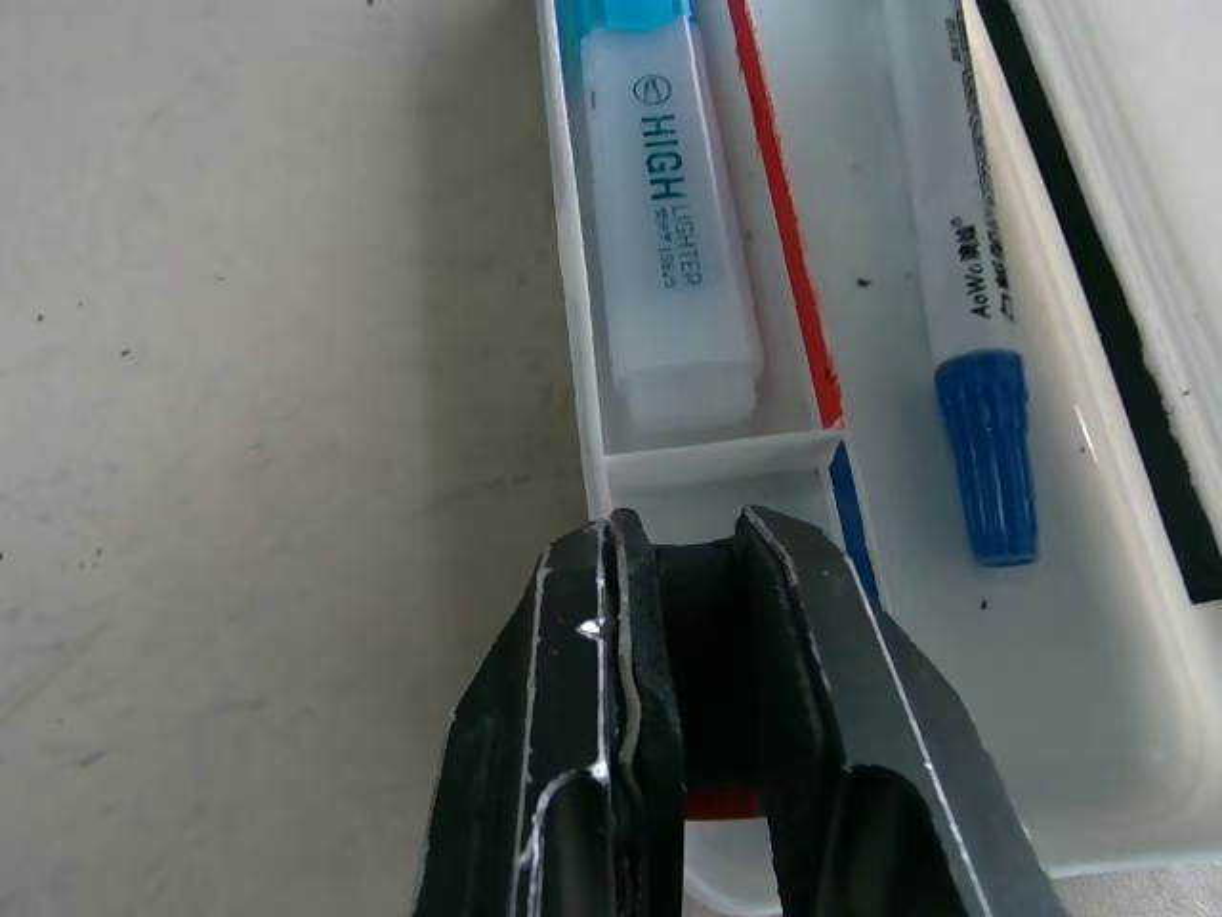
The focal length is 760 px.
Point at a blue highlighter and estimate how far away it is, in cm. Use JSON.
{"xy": [657, 228], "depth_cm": 12.4}
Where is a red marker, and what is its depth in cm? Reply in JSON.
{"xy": [716, 797], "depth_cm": 8.1}
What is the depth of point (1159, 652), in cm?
10.9
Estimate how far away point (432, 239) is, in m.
0.138
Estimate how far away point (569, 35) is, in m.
0.141
